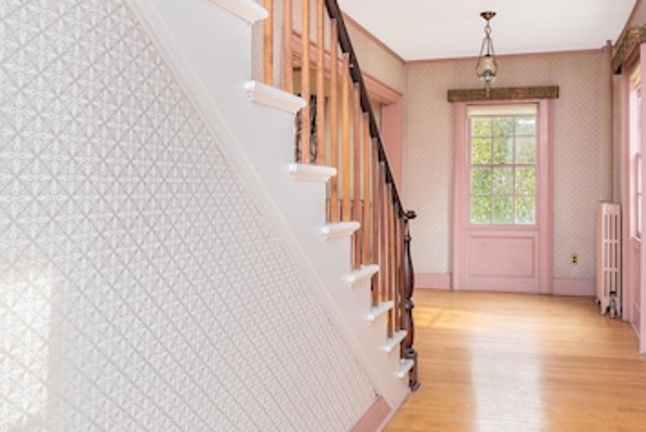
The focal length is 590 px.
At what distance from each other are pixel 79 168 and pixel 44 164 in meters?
0.07

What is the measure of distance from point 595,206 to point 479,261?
135 centimetres

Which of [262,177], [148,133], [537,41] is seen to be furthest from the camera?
[537,41]

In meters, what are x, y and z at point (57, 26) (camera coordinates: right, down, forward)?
(-0.43, -0.31, 1.06)

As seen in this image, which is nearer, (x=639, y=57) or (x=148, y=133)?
(x=148, y=133)

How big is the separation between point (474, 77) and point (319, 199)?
15.7ft

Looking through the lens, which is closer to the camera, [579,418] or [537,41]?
[579,418]

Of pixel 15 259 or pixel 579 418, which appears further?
pixel 579 418

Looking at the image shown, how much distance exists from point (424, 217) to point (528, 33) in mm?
2207

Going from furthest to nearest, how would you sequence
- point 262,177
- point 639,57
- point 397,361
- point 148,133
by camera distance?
point 639,57, point 397,361, point 262,177, point 148,133

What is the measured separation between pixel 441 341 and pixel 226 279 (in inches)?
116

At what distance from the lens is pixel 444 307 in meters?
5.36

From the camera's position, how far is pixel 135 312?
1.21 meters

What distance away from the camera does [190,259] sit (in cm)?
137

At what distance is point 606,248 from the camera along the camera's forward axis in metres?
4.97

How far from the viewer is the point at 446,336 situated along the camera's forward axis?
4274mm

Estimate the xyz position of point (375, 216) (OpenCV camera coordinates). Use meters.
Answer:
(0.25, 0.00, 2.68)

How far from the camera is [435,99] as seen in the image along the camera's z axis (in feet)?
21.1

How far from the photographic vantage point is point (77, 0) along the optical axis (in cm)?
110

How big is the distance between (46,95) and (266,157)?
68 centimetres

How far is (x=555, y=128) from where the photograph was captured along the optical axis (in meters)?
5.93

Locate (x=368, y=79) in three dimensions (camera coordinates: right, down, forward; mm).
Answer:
(446, -1254, 5500)

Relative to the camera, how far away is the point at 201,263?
1407 mm
